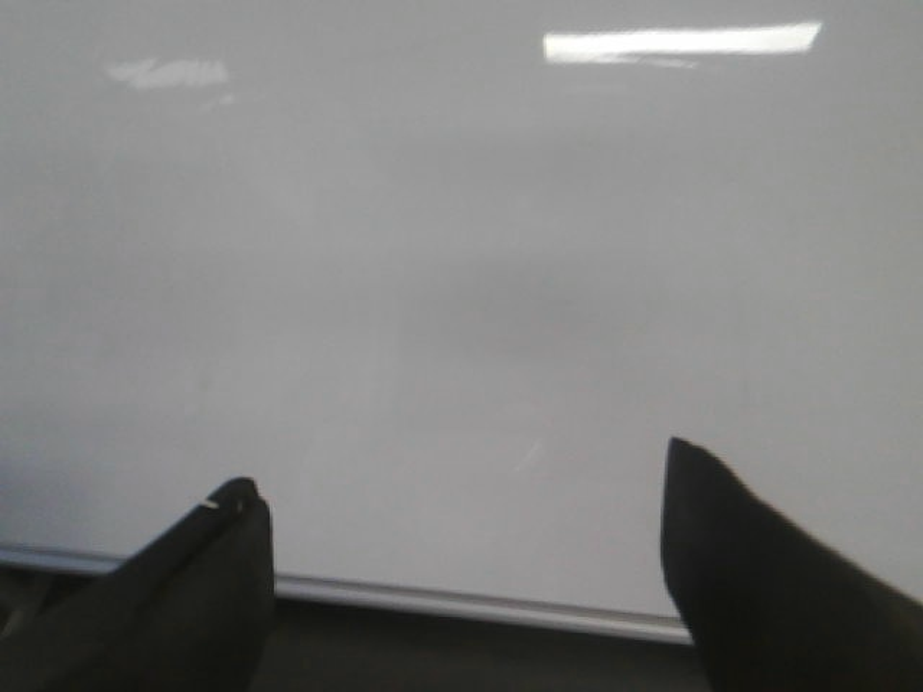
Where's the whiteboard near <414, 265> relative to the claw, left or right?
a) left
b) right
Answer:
a)
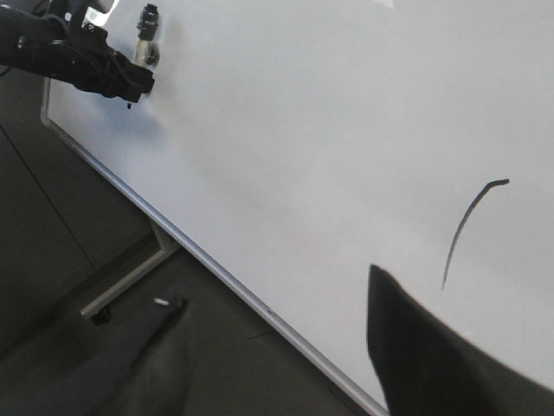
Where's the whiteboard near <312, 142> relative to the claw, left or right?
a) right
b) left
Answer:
a)
